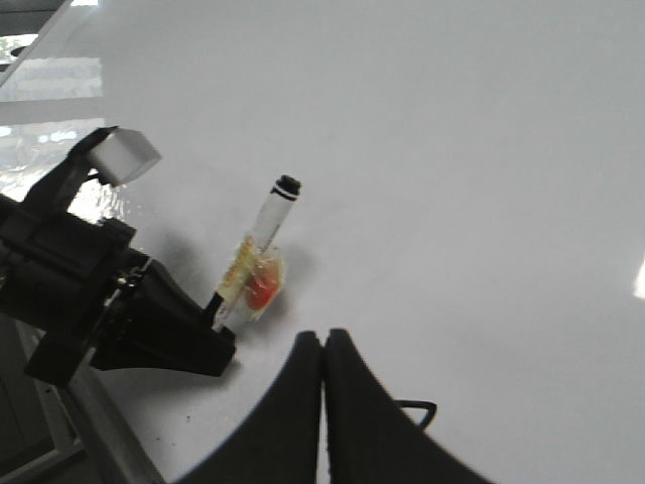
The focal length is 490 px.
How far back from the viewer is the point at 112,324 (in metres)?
0.27

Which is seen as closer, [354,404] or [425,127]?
[354,404]

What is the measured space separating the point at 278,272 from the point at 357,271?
0.153 feet

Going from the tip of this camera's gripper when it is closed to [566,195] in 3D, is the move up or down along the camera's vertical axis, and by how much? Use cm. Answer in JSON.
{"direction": "up", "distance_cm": 5.0}

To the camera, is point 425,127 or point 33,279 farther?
point 425,127

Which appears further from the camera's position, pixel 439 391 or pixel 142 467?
pixel 142 467

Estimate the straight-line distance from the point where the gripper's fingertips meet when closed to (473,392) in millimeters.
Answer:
142

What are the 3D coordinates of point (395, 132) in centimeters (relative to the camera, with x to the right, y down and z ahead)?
(4.5, -6.4, 32.0)

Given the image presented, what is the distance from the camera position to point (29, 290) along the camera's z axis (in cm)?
25.0

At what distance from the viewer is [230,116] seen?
408mm

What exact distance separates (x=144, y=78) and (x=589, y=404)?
0.47 m

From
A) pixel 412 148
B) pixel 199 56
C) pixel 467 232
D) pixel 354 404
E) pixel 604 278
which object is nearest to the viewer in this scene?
pixel 354 404

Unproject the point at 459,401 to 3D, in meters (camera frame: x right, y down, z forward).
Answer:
(0.063, 0.081, 0.235)

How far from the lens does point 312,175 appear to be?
0.34 metres

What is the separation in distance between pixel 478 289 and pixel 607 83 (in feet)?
0.43

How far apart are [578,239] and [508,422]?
0.305 ft

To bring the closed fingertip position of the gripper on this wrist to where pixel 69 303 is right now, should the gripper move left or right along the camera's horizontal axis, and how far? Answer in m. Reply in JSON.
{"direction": "left", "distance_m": 0.132}

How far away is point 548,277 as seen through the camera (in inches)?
9.42

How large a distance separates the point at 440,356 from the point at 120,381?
228mm

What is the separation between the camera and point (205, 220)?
371mm

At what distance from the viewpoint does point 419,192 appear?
0.29 metres

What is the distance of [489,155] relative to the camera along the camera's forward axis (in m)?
0.28

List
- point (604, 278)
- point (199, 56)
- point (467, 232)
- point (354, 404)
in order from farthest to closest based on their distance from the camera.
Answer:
point (199, 56) → point (467, 232) → point (604, 278) → point (354, 404)

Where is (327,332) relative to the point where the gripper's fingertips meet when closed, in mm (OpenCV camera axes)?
(0, 26, 166)

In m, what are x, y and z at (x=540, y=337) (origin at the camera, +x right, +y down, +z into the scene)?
(0.099, 0.049, 0.230)

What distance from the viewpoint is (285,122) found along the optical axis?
1.224ft
